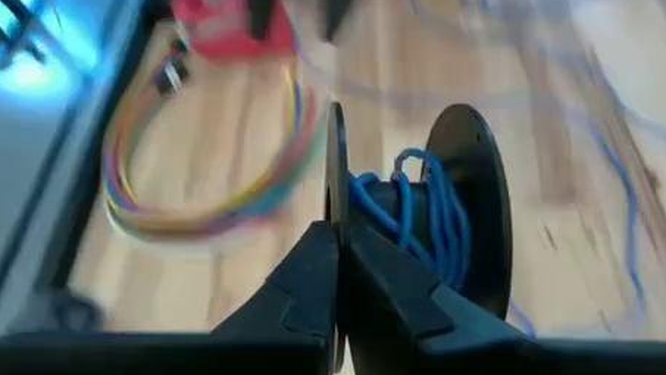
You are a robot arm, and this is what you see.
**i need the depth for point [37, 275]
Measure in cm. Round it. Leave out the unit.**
39

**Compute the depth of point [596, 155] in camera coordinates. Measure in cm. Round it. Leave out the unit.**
35

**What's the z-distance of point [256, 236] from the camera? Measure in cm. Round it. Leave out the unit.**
38

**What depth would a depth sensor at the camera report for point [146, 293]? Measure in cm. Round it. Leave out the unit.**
38

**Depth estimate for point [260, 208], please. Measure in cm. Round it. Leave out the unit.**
39

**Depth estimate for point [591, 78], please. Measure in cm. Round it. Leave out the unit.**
38

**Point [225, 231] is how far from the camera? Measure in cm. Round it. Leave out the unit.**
39

